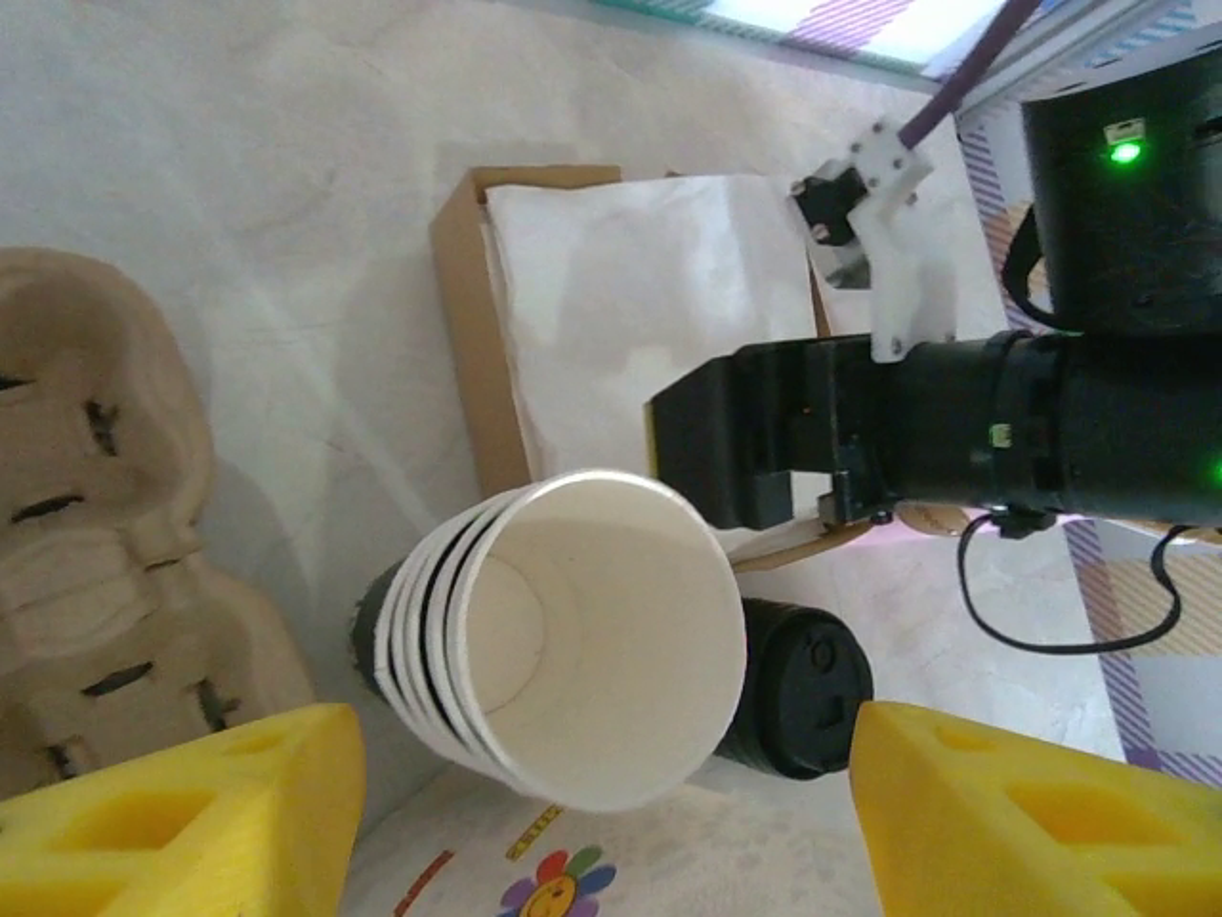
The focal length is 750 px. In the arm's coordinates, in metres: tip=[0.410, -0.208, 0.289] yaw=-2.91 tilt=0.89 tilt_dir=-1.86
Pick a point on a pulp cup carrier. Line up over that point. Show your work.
Pulp cup carrier: pixel (96, 516)
Going straight down, the gripper lands at: (268, 698)
Gap right in the picture ≈ -0.068 m
Gap up in the picture ≈ 0.060 m
Picture right, in the arm's axes = (cos(yaw), sin(yaw)) = (cos(-2.91), sin(-2.91)) = (-0.973, -0.230)
Picture up, in the arm's axes = (-sin(yaw), cos(yaw)) = (0.230, -0.973)
Move = gap right × picture right + gap up × picture up = -0.068 × (-0.973, -0.230) + 0.060 × (0.230, -0.973) = (0.080, -0.043) m
New position = tip + move = (0.410, -0.208) + (0.080, -0.043) = (0.490, -0.251) m
Distance to move = √(0.080² + (-0.043)²) = 0.091 m
Lined up before the move (within 0.02 m)? 0.091 ≥ 0.02, so no
